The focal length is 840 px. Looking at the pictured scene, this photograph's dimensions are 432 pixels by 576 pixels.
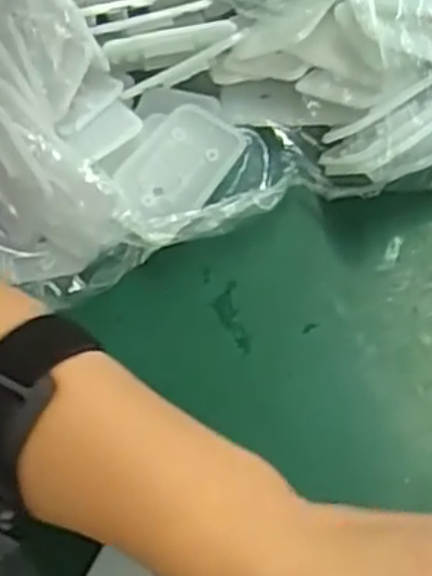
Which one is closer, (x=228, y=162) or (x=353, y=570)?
(x=353, y=570)

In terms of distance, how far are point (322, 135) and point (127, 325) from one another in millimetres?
128

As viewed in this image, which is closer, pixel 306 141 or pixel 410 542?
pixel 410 542

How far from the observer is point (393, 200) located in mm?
384

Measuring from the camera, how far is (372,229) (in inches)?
14.99

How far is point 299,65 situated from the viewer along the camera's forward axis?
39.3 cm

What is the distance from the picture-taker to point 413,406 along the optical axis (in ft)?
1.13

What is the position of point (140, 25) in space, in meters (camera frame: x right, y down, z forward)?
(-0.037, -0.128, 0.404)

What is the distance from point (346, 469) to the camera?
0.34 metres

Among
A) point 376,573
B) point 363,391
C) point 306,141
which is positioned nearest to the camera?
point 376,573

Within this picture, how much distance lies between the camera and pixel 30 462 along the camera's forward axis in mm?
262

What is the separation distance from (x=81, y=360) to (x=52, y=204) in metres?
0.12

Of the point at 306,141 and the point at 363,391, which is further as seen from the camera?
the point at 306,141

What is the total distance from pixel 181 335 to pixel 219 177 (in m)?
0.07

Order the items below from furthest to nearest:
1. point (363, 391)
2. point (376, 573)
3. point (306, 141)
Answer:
point (306, 141) → point (363, 391) → point (376, 573)

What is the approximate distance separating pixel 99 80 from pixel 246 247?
114 millimetres

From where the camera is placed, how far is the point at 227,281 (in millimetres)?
377

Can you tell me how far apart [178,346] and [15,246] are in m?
0.09

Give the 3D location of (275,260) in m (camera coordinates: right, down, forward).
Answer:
(0.027, -0.012, 0.380)

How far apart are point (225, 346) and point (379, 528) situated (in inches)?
4.89

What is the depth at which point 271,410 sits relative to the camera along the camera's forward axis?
356 mm

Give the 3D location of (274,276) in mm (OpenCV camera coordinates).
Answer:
(26, -5, 377)

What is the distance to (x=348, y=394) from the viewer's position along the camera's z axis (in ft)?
1.16
